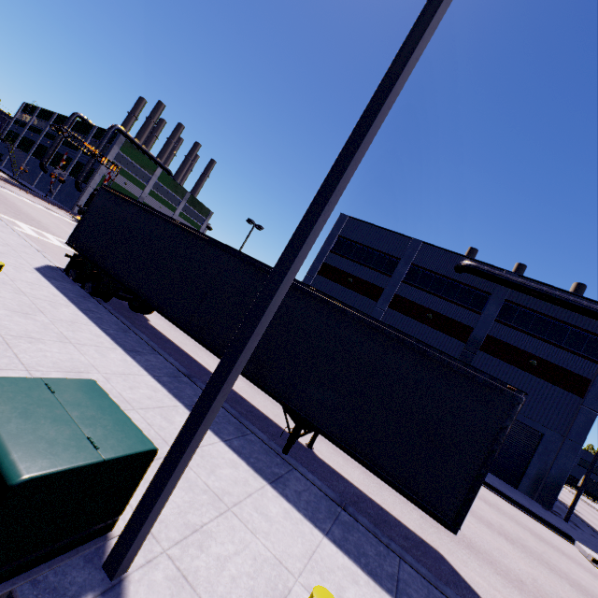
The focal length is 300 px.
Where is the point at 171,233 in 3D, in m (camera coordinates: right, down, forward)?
(-4.26, -2.20, 9.98)

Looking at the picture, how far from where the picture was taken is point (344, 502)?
6.32 metres

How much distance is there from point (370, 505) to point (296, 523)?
3.52m

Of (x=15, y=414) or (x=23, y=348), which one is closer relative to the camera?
(x=15, y=414)

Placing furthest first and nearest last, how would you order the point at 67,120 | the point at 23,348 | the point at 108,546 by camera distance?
the point at 67,120 > the point at 23,348 > the point at 108,546

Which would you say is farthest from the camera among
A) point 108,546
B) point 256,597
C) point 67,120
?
point 67,120

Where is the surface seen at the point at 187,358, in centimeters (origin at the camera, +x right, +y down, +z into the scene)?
(-399, 212, 1070)

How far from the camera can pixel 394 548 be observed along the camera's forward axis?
223 inches

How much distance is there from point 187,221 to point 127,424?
70.3m

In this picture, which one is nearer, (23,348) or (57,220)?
(23,348)

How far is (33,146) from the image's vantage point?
59.7 m

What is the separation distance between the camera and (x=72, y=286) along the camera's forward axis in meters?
10.5

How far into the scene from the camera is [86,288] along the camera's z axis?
10.9m

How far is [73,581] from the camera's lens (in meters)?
2.58

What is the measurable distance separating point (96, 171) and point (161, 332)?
164ft

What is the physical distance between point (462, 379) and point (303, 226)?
4.92 m

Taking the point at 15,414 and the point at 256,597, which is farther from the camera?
the point at 256,597

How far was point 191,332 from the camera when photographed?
28.2 feet

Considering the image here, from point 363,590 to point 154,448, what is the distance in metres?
3.74

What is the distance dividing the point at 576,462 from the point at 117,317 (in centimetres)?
11429

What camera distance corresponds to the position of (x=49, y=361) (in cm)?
550

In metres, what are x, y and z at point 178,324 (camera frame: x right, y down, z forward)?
(-3.54, 0.76, 8.81)

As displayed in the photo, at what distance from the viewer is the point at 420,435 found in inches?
233
